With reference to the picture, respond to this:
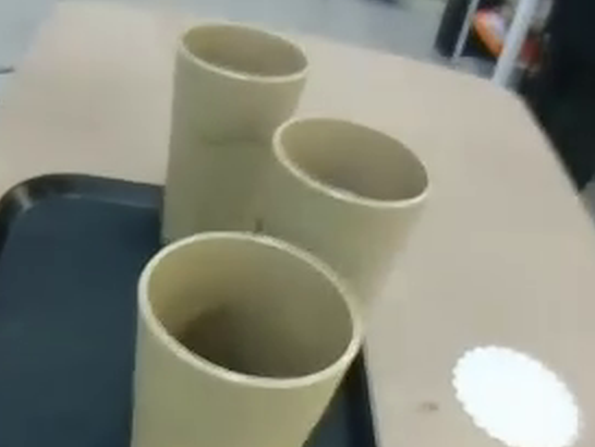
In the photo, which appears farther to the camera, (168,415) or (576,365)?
(576,365)

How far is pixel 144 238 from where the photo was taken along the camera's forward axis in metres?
0.564

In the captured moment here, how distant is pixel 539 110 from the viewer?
2352mm

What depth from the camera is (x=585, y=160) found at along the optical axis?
2.332m

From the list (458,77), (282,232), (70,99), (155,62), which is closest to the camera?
(282,232)

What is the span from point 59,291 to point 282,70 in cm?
20.7

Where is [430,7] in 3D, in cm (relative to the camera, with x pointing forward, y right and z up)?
(403.5, 71.3, 113.6)

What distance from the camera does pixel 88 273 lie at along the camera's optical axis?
51.8 centimetres

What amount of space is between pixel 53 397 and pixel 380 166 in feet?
0.750

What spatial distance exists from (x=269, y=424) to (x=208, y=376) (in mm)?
34

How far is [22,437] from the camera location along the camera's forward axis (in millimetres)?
399

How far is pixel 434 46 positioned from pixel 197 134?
10.517 feet

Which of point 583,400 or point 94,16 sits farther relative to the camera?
point 94,16

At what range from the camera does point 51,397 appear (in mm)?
427

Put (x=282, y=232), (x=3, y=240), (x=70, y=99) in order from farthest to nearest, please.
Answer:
(x=70, y=99)
(x=3, y=240)
(x=282, y=232)

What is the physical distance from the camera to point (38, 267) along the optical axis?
0.512 metres

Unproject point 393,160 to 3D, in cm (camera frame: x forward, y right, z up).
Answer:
(44.4, 5.4, 3.6)

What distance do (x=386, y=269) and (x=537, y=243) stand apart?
33.4 cm

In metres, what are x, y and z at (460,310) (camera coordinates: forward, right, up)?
(0.597, 0.126, -0.064)

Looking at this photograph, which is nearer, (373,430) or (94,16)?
(373,430)

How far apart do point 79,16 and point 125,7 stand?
0.065 meters

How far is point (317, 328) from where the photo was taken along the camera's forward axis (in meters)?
0.330

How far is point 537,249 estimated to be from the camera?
0.702 m
